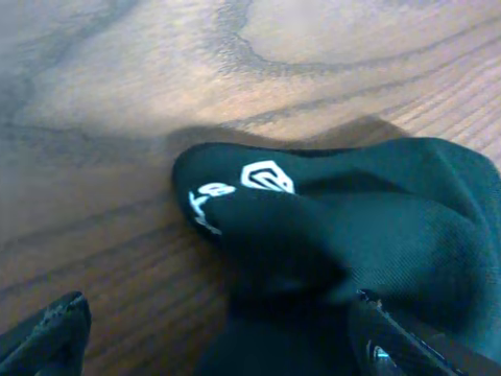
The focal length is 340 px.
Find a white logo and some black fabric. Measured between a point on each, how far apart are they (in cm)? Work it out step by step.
White logo: pixel (263, 175), depth ≈ 11.4 cm
Black fabric: pixel (390, 219), depth ≈ 10.3 cm
Difference in the image plane ≈ 4.0 cm
Depth difference = 11.4 − 10.3 = 1.1 cm
Total distance = √(difference in the image plane² + depth difference²) = √(4.0² + 1.1²) = 4.1 cm
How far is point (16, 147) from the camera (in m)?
0.107
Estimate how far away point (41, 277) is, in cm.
10.2
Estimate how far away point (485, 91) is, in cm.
18.0
